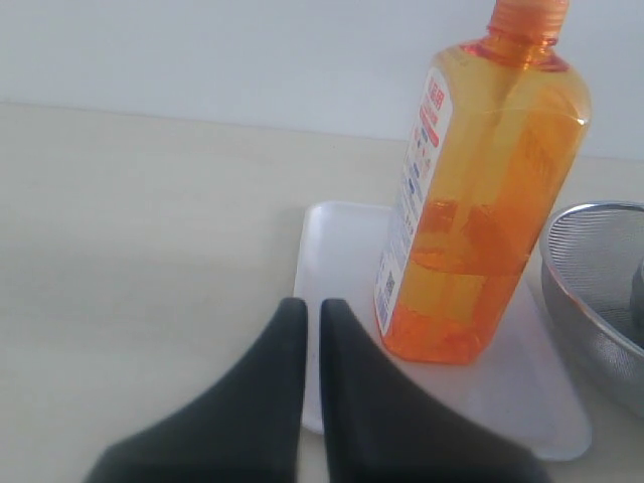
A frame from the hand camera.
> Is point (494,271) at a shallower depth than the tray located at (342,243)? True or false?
true
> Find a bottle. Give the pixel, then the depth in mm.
(482,190), 254 millimetres
